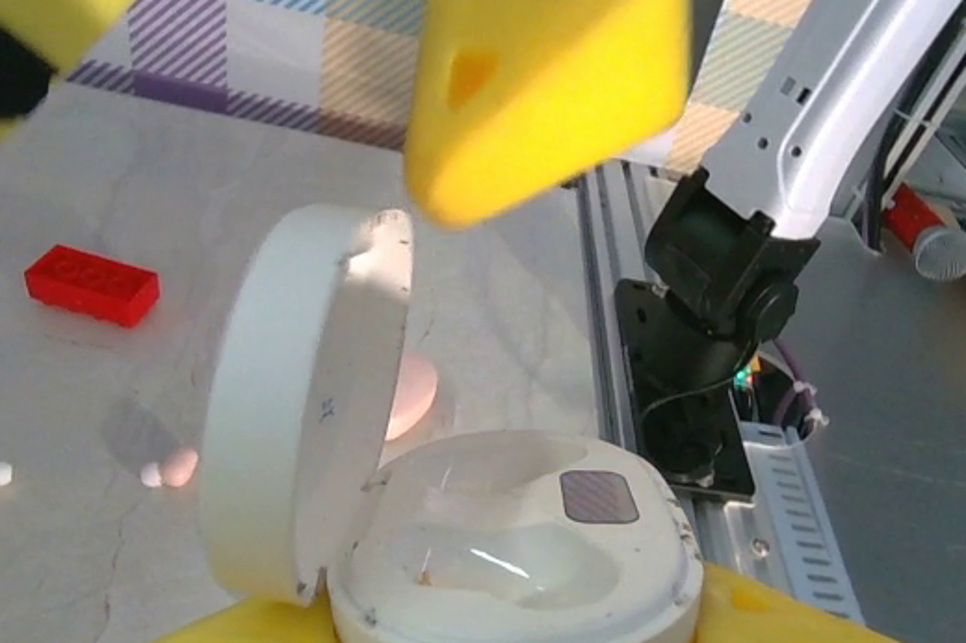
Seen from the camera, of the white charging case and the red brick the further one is the red brick.
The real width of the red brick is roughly 0.036 m.
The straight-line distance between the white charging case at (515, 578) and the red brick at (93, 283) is 0.438 m.
